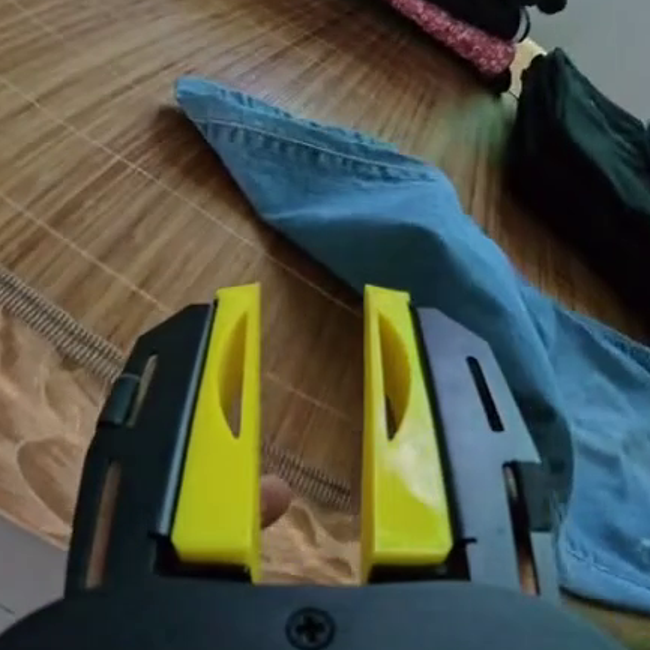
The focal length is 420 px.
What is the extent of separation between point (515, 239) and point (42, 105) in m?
0.552

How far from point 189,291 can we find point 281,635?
0.798 feet

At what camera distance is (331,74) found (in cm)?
49.5

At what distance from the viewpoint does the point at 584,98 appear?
24.13 inches

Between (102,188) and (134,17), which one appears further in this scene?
(134,17)

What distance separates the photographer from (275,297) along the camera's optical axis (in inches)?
11.82

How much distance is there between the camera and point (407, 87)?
58.4cm

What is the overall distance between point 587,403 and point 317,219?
1.201 ft

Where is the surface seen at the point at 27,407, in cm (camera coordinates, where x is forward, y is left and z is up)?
(20.3, 16.8, -5.0)

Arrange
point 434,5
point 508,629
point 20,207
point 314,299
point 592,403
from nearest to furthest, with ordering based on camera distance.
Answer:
point 508,629 → point 20,207 → point 314,299 → point 592,403 → point 434,5

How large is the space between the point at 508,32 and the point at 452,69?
0.471 ft

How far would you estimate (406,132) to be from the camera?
0.510m

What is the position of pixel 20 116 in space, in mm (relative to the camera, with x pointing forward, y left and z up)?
(252, 239, 161)

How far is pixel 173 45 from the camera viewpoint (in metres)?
0.376

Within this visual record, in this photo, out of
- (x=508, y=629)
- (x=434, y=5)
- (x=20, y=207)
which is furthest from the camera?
(x=434, y=5)

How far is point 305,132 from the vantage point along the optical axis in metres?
0.324

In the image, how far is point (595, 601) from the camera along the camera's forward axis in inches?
12.48

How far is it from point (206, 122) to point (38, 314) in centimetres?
20.7

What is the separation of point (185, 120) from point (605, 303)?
64.4 cm

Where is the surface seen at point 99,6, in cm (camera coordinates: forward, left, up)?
(34.2, 24.7, 34.8)

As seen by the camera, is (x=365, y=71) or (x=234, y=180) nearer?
(x=234, y=180)

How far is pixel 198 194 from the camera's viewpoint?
307mm

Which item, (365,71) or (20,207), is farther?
(365,71)
